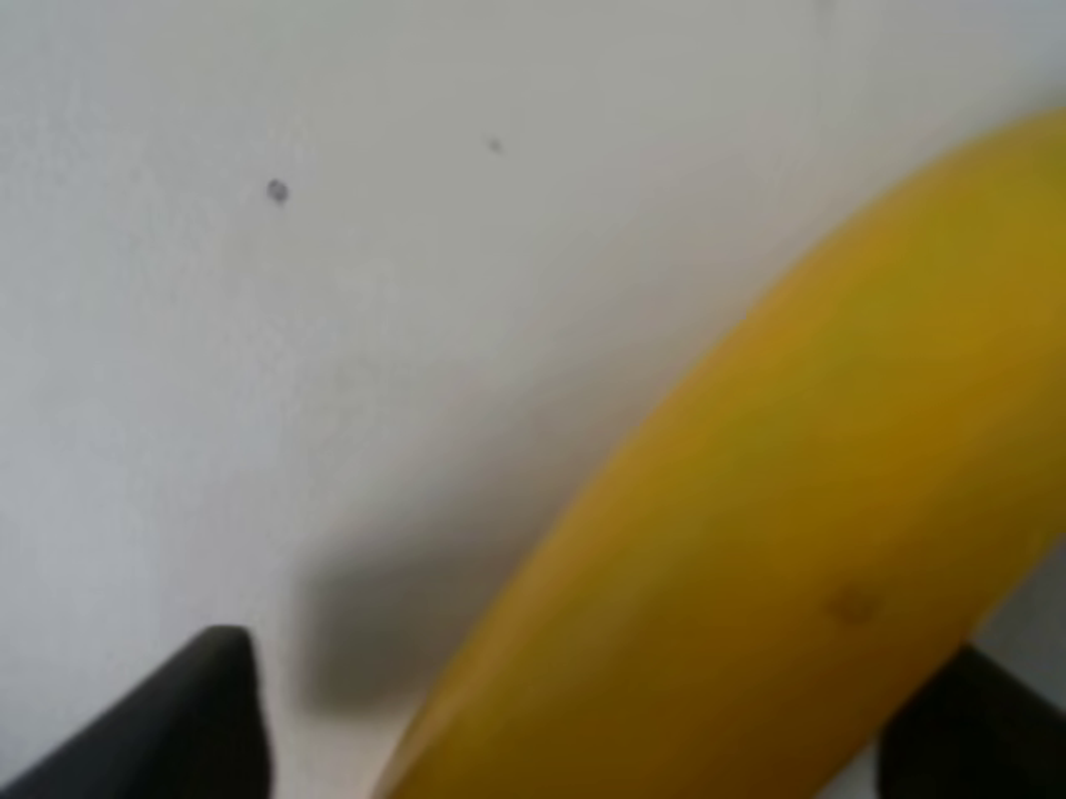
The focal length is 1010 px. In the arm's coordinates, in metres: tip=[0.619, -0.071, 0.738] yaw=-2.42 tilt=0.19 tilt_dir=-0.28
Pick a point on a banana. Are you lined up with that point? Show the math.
Banana: pixel (750, 551)
Spot straight below the gripper: (557, 653)
Gap right in the picture ≈ 0.020 m
Gap up in the picture ≈ 0.020 m
Picture right, in the arm's axes = (cos(yaw), sin(yaw)) = (cos(-2.42), sin(-2.42)) = (-0.751, -0.661)
Picture up, in the arm's axes = (-sin(yaw), cos(yaw)) = (0.661, -0.751)
Move = gap right · picture right + gap up · picture up = 0.020 · (-0.751, -0.661) + 0.020 · (0.661, -0.751) = (-0.002, -0.028) m
New position = tip + move = (0.619, -0.071) + (-0.002, -0.028) = (0.617, -0.099) m
Length of the move = √((-0.002)² + (-0.028)²) = 0.028 m
Lined up (within 0.02 m)? 0.028 ≥ 0.02, so no
